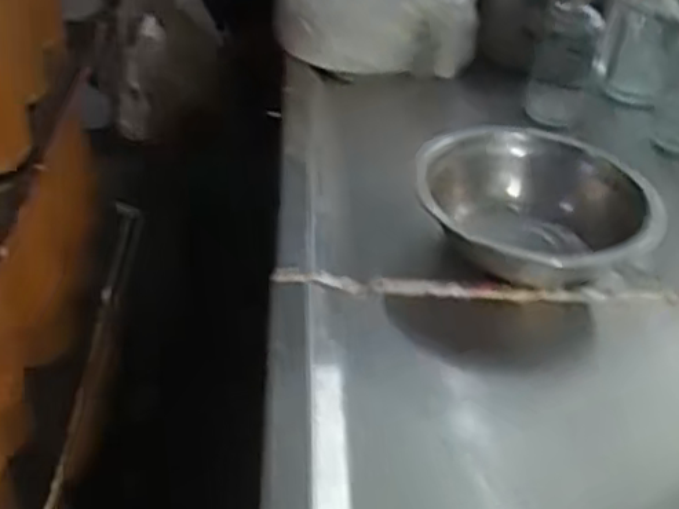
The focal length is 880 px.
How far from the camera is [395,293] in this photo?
22.45 inches

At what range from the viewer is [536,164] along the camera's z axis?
643mm

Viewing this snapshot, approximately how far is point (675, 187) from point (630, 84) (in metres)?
0.132

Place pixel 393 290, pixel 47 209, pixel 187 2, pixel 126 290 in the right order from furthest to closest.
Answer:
pixel 187 2
pixel 126 290
pixel 47 209
pixel 393 290

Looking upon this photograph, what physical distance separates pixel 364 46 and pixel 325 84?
0.367 feet

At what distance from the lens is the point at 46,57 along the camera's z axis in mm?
791

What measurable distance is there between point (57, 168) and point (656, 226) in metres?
0.428

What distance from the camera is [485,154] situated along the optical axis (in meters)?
0.652

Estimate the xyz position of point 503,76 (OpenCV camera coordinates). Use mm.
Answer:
(158, -172, 844)

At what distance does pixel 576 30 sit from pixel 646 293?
303 mm

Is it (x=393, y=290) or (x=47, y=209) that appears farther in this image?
(x=47, y=209)

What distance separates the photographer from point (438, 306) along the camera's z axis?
57.6 centimetres

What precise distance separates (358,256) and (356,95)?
0.262 metres

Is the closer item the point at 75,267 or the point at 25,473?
the point at 25,473

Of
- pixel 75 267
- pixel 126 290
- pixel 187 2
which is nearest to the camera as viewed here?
pixel 75 267

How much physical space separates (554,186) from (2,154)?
0.381 meters

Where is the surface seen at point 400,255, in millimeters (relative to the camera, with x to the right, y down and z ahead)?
(44, 1, 640)

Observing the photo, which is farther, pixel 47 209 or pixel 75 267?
pixel 75 267

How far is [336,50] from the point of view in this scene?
0.936 metres

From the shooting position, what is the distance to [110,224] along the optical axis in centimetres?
90.9

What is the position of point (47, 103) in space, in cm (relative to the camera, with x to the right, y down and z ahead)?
(-23.1, -12.0, 70.3)

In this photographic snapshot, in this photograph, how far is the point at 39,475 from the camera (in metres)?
0.658

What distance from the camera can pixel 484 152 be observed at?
65.2cm
